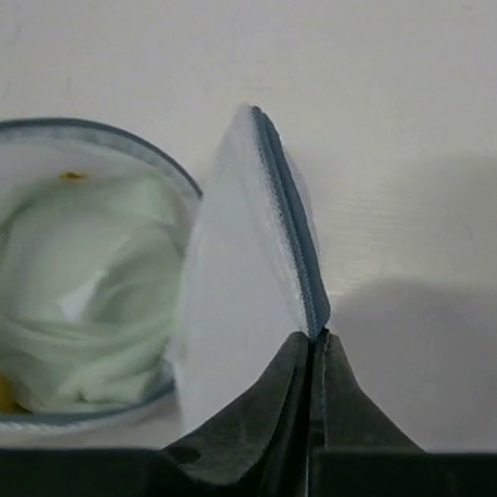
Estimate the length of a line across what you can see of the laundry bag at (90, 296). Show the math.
Real size ≈ 15.6 cm
Endpoints: (80, 120), (98, 426)
Apparent size = √((98 - 80)² + (426 - 120)²) = 307 px
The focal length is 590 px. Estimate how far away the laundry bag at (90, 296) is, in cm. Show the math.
Depth = focal length · real size / apparent size = 590 · 15.6 / 307 = 30.0 cm
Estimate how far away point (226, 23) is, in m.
0.441
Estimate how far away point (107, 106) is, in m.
0.457
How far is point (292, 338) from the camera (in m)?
0.138
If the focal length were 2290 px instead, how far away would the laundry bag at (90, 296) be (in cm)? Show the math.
Depth = focal length · real size / apparent size = 2290 · 15.6 / 307 = 116.4 cm
